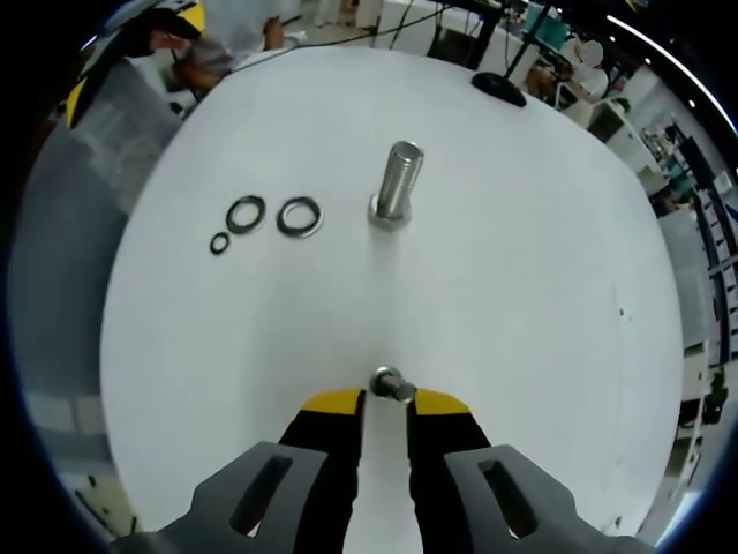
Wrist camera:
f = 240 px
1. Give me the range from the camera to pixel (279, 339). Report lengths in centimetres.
~14.4 centimetres
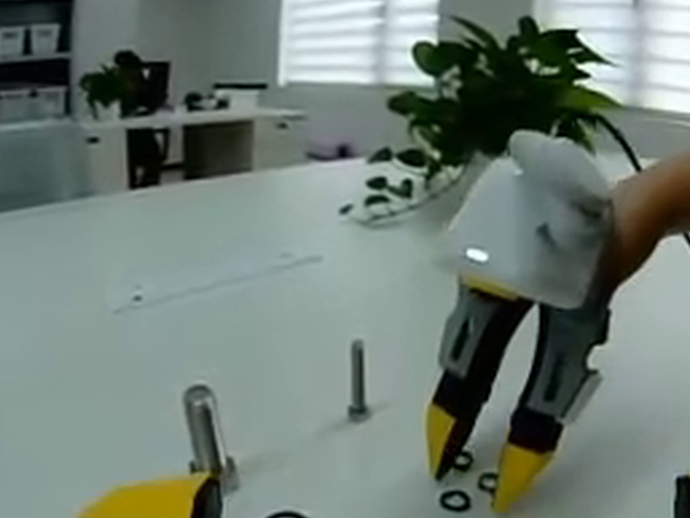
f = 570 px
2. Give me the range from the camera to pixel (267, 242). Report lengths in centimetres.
~84.9 centimetres
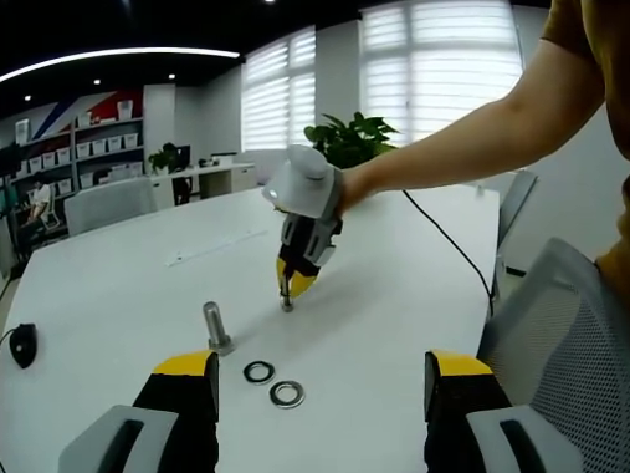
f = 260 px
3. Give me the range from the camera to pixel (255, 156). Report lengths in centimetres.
~396.7 centimetres
